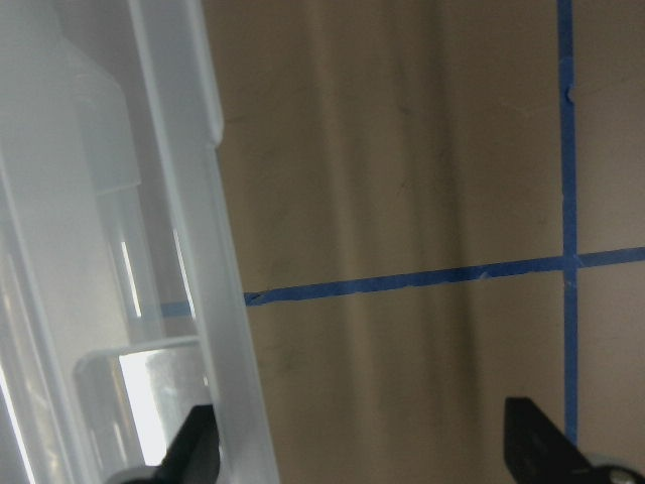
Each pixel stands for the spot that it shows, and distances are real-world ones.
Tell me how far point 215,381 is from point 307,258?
0.472ft

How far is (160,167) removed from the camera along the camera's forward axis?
304 mm

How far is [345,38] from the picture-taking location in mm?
296

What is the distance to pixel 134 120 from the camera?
29.8cm

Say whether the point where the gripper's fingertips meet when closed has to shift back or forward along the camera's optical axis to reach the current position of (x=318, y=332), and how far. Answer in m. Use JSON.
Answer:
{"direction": "forward", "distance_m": 0.170}

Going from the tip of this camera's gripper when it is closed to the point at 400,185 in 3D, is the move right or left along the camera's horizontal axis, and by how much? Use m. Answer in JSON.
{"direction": "right", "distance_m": 0.039}

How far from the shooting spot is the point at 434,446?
35.0 cm

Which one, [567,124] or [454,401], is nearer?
[567,124]

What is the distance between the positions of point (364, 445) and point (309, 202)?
18.5cm

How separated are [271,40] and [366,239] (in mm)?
141

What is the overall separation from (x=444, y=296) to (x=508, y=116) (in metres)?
0.129

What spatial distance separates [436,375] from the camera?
1.116ft

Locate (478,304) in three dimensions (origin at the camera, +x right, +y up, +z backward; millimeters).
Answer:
(109, -44, -332)

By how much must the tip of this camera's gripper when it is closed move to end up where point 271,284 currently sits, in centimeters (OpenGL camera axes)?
(-4.8, 2.8, -16.2)

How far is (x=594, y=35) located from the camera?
0.993 feet

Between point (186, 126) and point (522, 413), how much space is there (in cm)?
24.8

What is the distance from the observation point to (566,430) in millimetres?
353

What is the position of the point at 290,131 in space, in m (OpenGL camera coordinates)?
(-0.022, 0.072, -0.305)

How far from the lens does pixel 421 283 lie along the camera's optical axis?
0.327 metres

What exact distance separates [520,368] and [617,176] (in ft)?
0.493

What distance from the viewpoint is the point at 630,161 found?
319 millimetres

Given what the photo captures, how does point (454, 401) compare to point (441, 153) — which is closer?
point (441, 153)

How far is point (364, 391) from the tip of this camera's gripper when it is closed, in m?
0.188

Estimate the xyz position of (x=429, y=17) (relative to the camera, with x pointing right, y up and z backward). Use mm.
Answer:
(67, 142, -296)

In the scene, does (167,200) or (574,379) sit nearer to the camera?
(167,200)
